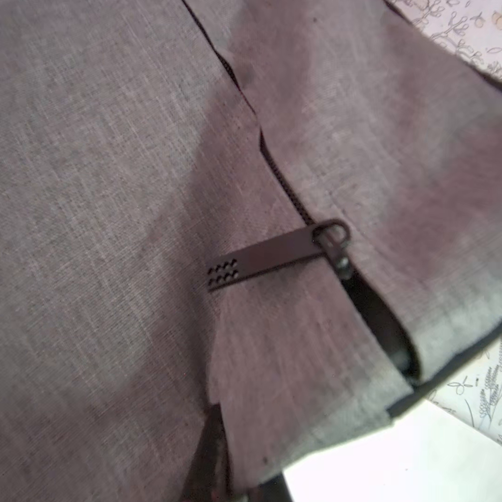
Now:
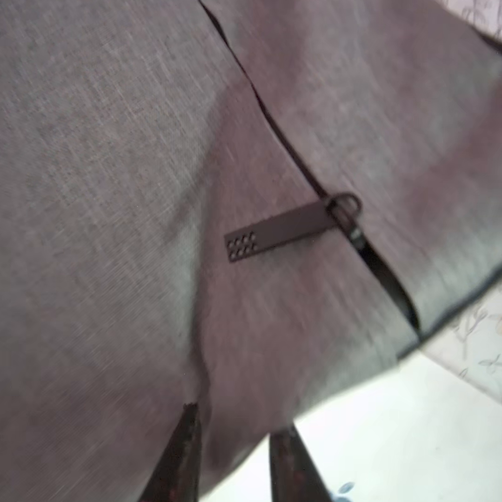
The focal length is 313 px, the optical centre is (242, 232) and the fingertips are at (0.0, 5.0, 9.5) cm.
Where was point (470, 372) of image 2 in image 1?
[439, 394]
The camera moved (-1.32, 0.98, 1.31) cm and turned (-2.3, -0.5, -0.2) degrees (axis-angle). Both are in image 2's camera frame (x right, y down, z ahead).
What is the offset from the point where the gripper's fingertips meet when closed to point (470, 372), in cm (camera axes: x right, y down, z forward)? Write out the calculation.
Same point in image 1: (439, 394)
Lens distortion: small
Without the rotation = (439, 394) rotated by (2.3, 0.5, 0.2) degrees = (438, 380)
Parallax in x = 438 - 470 = -32 px
Pixels from centre = 438 - 242 = 196 px
Depth = (focal length * move right - pixels from centre * move ahead) / parallax = (313 * (-1.32) - 196 * 1.31) / (-32) = (-413.16 - 256.76) / (-32) = -669.92 / (-32) = 20.9 cm
Right of the camera: about 15.3 cm
Down from the camera: about 8.8 cm
From the fingertips = (right, down, depth) - fingertips = (15.3, 8.8, 20.9) - (0.0, 5.0, 9.5) = (15.3, 3.8, 11.4) cm
Between the fingers? no
